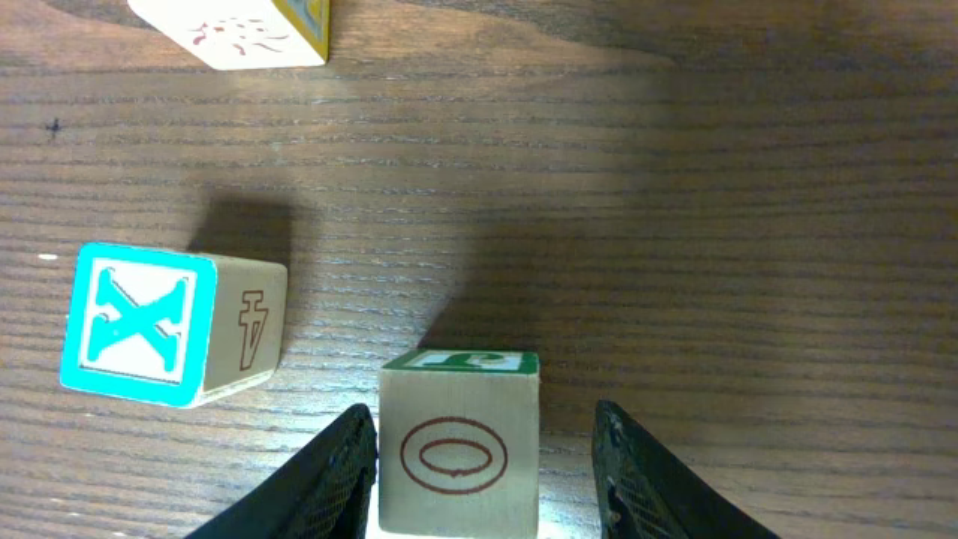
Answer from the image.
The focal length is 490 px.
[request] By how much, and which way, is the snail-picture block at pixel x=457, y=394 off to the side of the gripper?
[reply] 0.003 m left
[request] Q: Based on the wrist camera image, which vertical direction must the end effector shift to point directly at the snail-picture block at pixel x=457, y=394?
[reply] up
